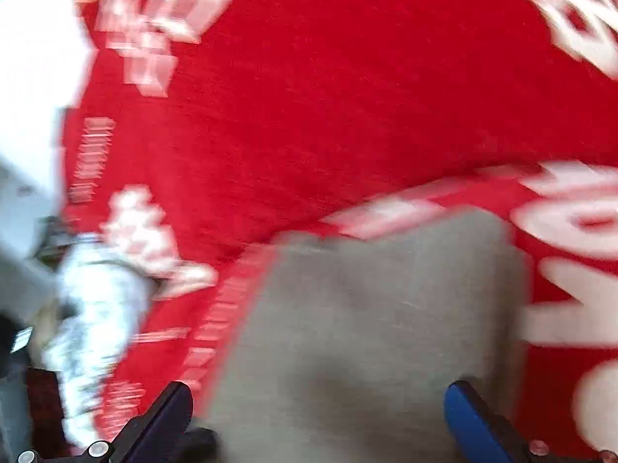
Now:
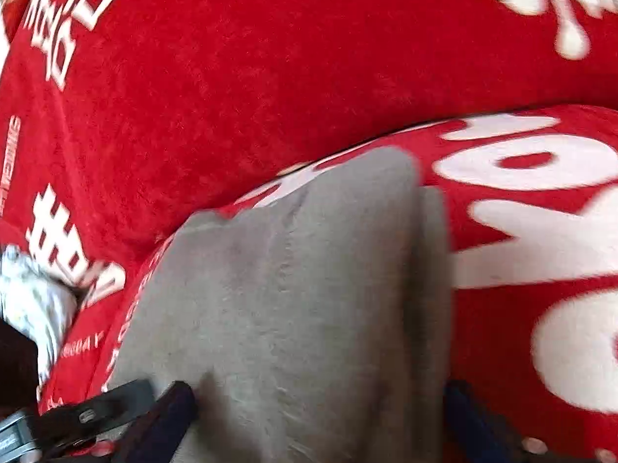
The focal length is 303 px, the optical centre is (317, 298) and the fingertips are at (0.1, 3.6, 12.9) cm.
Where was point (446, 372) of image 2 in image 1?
[504, 413]
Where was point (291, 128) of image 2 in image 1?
[390, 163]
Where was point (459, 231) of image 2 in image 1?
[530, 286]
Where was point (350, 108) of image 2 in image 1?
[446, 151]
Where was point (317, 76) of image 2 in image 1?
[417, 118]
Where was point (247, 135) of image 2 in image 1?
[347, 165]
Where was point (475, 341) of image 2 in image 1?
[531, 388]
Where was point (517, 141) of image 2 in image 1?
[592, 201]
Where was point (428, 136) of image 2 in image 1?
[515, 187]
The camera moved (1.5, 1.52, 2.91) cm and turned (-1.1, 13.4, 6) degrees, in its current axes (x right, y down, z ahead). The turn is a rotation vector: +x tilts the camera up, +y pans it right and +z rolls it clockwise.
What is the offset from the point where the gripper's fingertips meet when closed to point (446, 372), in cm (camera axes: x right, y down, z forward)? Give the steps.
Match in image 1: (504, 413)
Lens distortion: too large to triangulate
Depth by eye ~ 11.2 cm
Right of the camera ~ 5.2 cm
Down from the camera ~ 3.0 cm
From the fingertips = (right, down, depth) - fingertips = (5.2, 3.0, 11.2) - (0.1, 3.6, 12.9) = (5.1, -0.6, -1.7) cm
Between the fingers? no
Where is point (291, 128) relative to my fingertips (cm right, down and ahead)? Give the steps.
Match in image 1: (390, 163)
Lens distortion: too large to triangulate
Depth by eye ~ 23.4 cm
Right of the camera ~ -2.3 cm
Down from the camera ~ -14.8 cm
From the fingertips = (right, down, depth) - fingertips = (-2.3, -14.8, 23.4) - (0.1, 3.6, 12.9) = (-2.4, -18.4, 10.5) cm
Between the fingers? no
